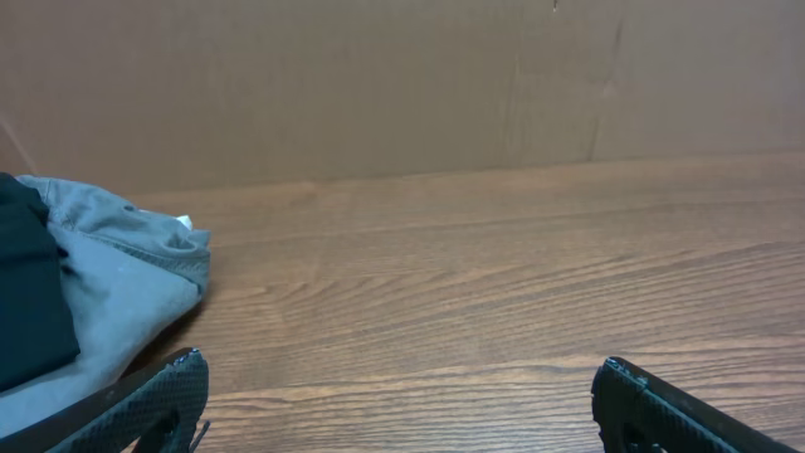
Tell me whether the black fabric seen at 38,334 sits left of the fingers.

Yep

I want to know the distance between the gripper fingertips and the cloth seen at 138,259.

309 mm

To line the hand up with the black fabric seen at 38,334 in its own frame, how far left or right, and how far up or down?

Left by 211 mm, down by 86 mm

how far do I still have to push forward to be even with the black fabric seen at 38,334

112 mm

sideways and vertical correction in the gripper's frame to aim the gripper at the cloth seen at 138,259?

Left by 210 mm, down by 93 mm

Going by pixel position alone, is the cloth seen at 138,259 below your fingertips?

Nope

